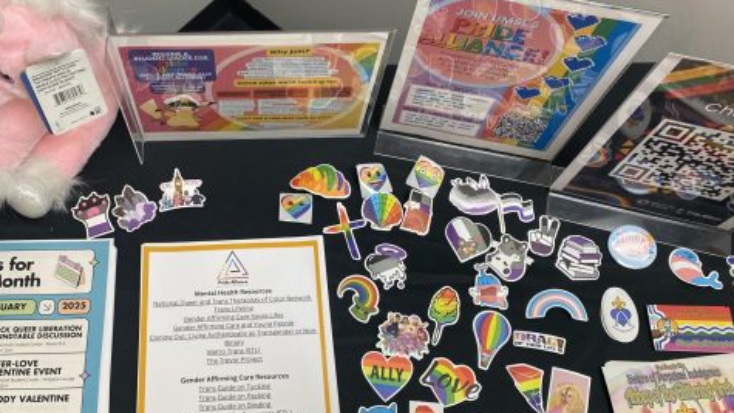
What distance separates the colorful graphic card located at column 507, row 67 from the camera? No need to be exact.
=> The colorful graphic card located at column 507, row 67 sits about 69 centimetres away.
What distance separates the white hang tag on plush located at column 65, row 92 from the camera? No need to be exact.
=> The white hang tag on plush located at column 65, row 92 sits about 71 centimetres away.
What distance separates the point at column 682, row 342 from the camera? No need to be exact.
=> The point at column 682, row 342 sits about 71 centimetres away.
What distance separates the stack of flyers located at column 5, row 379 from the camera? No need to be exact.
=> The stack of flyers located at column 5, row 379 sits about 69 centimetres away.
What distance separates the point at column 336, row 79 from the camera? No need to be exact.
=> The point at column 336, row 79 sits about 73 centimetres away.
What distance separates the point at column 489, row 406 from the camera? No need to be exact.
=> The point at column 489, row 406 sits about 69 centimetres away.
